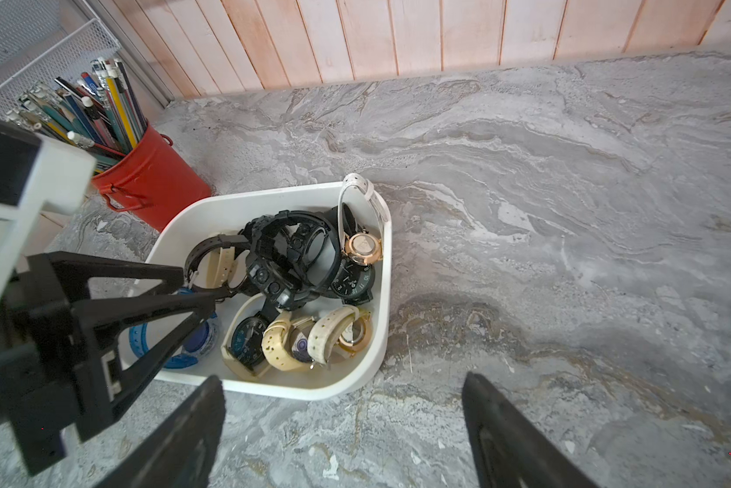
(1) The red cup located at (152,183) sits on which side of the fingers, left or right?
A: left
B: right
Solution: A: left
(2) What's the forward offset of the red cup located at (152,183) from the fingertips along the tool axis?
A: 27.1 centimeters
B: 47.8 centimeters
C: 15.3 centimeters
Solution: A: 27.1 centimeters
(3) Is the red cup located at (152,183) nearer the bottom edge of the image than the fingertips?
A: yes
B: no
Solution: B: no
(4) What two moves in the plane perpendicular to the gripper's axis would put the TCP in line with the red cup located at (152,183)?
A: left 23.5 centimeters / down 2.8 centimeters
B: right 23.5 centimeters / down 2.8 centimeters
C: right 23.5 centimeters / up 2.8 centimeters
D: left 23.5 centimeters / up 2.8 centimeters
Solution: A: left 23.5 centimeters / down 2.8 centimeters
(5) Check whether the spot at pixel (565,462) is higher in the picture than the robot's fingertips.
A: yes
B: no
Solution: B: no
